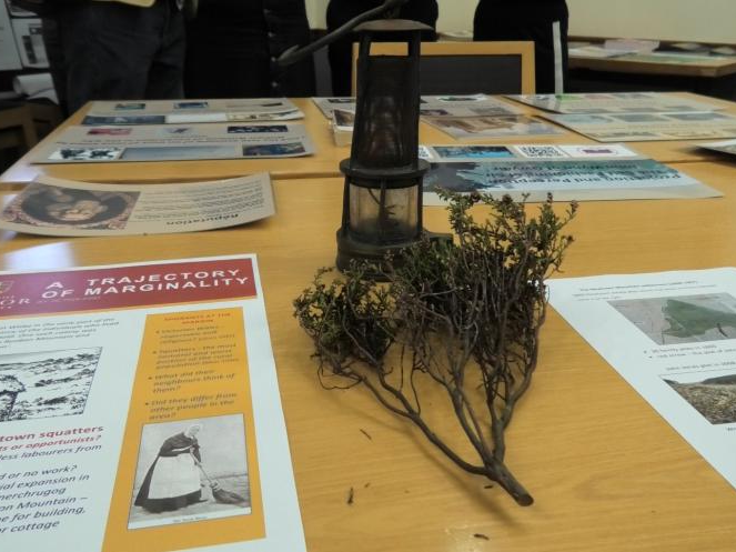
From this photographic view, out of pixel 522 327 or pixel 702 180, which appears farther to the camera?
pixel 702 180

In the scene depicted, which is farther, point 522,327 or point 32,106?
point 32,106

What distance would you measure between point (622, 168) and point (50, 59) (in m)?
1.59

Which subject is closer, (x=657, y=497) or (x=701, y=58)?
(x=657, y=497)

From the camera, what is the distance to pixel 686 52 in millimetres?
2691

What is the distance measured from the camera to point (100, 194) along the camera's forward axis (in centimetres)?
82

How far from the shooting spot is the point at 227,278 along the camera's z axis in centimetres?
62

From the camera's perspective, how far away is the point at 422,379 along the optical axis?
0.47 m

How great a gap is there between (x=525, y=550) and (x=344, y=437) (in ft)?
0.44

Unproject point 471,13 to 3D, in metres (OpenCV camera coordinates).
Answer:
(0.55, -1.40, 3.31)

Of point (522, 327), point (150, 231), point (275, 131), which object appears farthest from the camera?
point (275, 131)

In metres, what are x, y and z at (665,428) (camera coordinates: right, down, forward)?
(0.20, 0.10, 0.42)

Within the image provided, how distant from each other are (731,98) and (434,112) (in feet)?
6.94

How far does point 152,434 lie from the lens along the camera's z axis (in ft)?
1.29

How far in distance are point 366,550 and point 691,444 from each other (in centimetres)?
22

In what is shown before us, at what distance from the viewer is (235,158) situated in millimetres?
1012

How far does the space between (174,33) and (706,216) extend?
58.1 inches

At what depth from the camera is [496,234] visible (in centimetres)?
50

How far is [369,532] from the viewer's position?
334mm

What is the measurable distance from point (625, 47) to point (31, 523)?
122 inches

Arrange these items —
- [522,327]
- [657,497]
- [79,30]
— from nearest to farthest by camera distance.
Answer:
[657,497] → [522,327] → [79,30]

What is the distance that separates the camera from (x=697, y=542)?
1.09 ft

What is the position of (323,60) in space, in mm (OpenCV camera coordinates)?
(-212, -1019, 2902)
